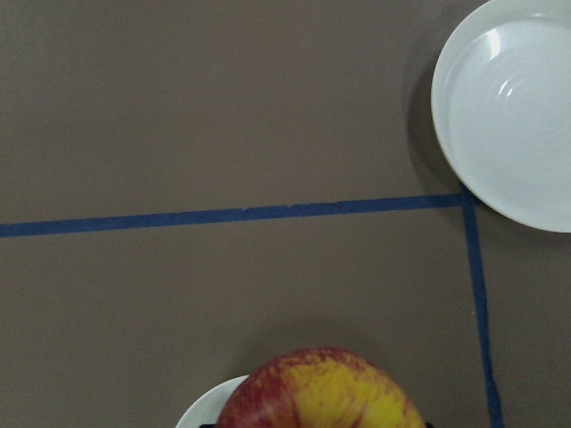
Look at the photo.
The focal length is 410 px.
Prompt: Let me know the depth of the point at <139, 392>. I need it in centimeters.
Response: 29.5 cm.

Prompt: Range to the point at <125, 50>? I need it in centimeters.
Response: 31.5 cm.

Prompt: What distance separates the point at <124, 313> from the camera? I need it in centimeters.
Response: 30.0 cm.

Prompt: Work out how far the point at <550, 152> is from the camera's viewpoint. I need it in centimeters.
Response: 31.0 cm.

Prompt: Work out how far the point at <361, 58> is from the camera's viewpoint. I need it in centimeters.
Response: 31.8 cm.

Prompt: Where along the depth axis is the point at <110, 415>, counting from the camera? I need it in centimeters.
Response: 29.3 cm.

Prompt: If I'm looking through this camera, how far away is the point at <245, 151>? I need it in centimeters.
Response: 31.1 cm.

